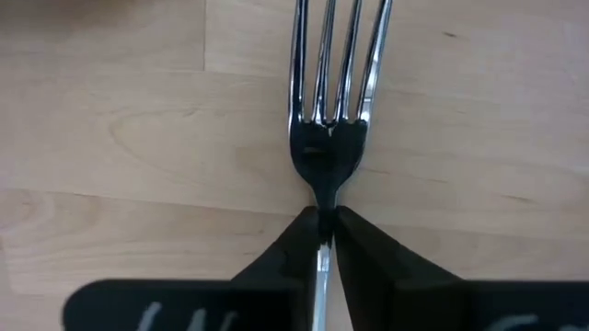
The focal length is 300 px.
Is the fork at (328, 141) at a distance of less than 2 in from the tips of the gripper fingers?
yes
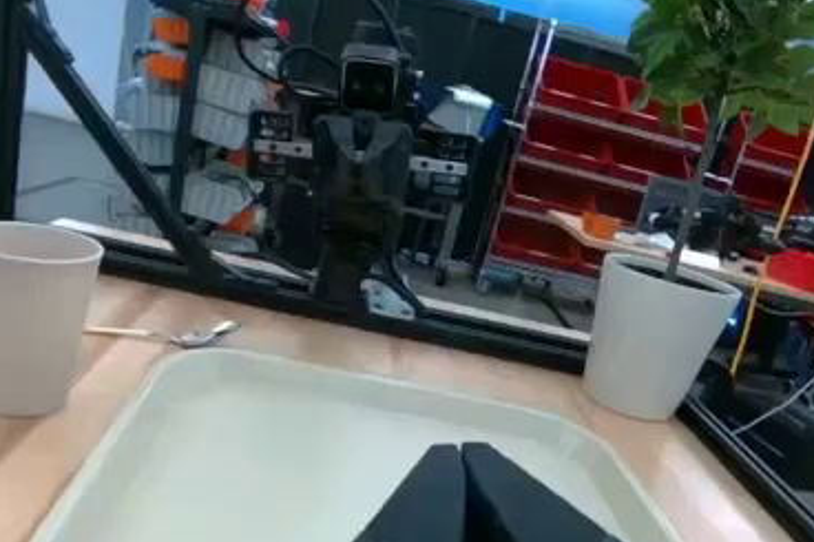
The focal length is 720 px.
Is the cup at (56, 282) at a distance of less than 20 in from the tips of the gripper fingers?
yes
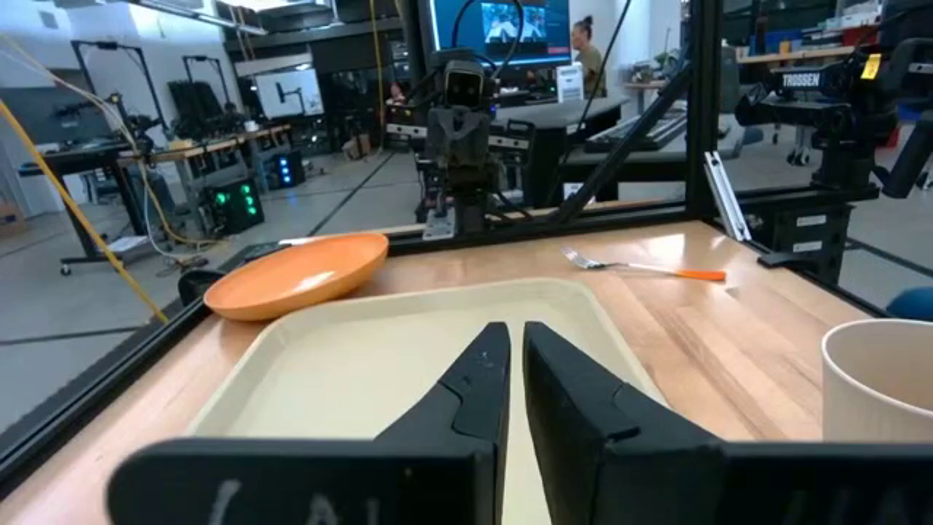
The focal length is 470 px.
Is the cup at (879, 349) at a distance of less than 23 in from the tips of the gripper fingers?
yes
